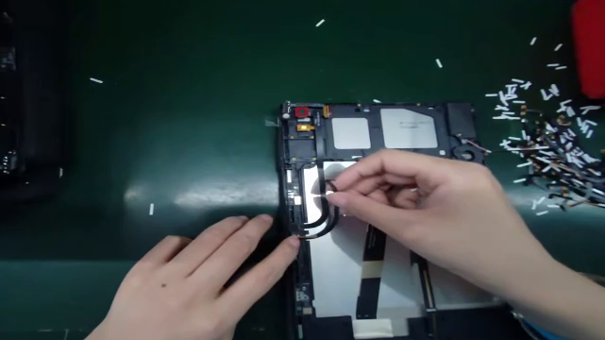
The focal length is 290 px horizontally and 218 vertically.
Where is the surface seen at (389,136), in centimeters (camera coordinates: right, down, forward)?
(6.2, -3.1, 23.5)

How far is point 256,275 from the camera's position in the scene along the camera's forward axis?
15.5 cm

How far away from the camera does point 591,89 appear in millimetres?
289

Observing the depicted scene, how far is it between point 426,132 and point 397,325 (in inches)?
7.11

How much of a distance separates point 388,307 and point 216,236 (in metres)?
0.136

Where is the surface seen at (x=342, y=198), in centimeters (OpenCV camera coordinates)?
(2.2, 2.4, 18.5)

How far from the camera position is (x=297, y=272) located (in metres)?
0.192

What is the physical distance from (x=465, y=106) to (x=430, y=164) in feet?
0.396

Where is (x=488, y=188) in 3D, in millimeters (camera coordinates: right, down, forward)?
(85, 12, 155)

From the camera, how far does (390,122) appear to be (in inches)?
9.37

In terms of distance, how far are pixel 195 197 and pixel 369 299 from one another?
0.151 meters

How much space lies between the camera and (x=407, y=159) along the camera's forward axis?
169 mm

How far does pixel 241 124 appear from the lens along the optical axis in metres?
0.249

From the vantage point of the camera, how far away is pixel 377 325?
196mm

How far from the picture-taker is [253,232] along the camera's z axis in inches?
6.73

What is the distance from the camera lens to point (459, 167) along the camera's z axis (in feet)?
0.525
